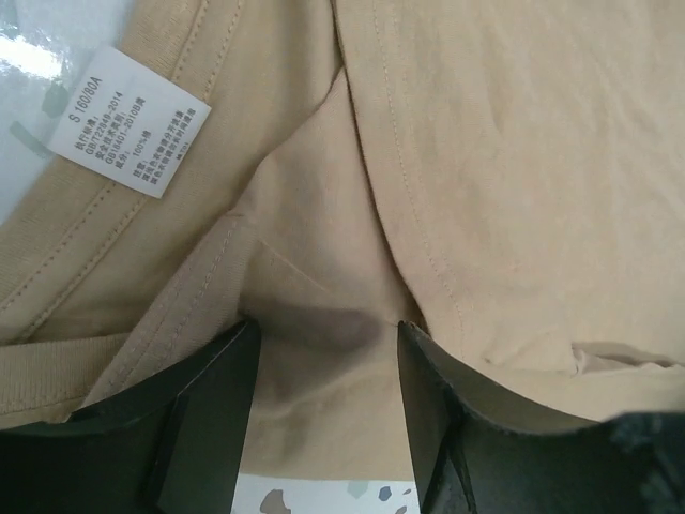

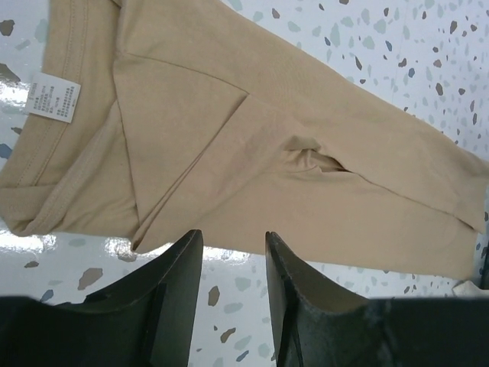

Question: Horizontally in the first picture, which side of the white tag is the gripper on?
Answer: right

